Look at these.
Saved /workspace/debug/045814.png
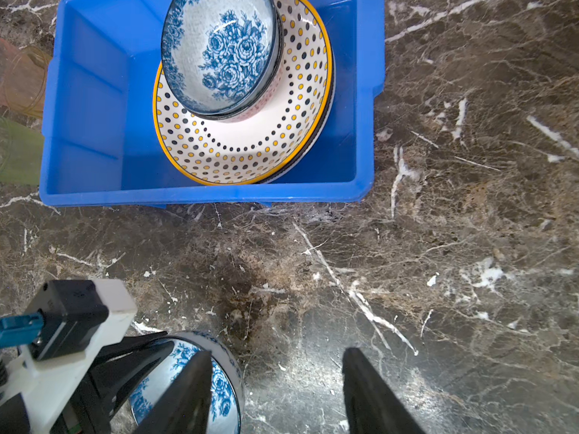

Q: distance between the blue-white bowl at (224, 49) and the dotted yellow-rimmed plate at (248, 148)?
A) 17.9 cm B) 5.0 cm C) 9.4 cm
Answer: C
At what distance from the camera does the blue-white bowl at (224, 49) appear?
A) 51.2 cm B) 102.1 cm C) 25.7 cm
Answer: C
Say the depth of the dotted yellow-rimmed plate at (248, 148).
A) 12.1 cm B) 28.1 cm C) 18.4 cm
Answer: B
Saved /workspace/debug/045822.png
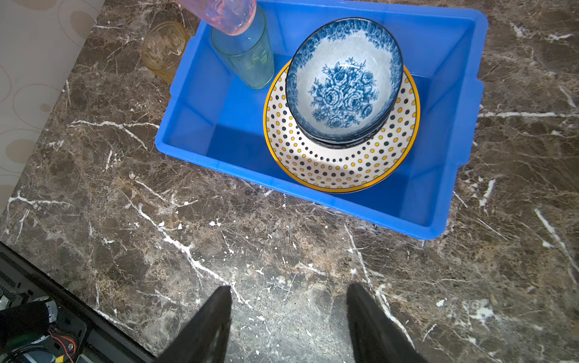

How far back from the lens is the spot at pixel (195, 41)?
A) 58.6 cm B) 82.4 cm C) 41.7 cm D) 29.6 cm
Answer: D
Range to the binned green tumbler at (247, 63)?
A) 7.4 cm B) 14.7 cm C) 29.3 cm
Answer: C
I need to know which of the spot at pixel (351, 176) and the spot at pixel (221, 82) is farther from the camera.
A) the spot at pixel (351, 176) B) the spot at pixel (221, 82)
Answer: B
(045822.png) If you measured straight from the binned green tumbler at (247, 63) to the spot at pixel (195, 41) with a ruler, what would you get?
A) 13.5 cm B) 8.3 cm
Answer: B
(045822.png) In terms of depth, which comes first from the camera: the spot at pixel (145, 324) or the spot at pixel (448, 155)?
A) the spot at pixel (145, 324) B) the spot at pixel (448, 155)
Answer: B
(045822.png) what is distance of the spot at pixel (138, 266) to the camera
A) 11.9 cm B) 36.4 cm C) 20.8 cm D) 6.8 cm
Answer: B
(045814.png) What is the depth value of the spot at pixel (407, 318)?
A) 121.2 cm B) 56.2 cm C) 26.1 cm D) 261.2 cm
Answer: C
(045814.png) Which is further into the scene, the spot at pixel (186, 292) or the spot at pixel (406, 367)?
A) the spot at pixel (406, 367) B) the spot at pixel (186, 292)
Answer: B
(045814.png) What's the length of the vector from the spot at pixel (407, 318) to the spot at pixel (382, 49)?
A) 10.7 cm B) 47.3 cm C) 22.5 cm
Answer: C
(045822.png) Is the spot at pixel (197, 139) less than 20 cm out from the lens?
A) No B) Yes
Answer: A
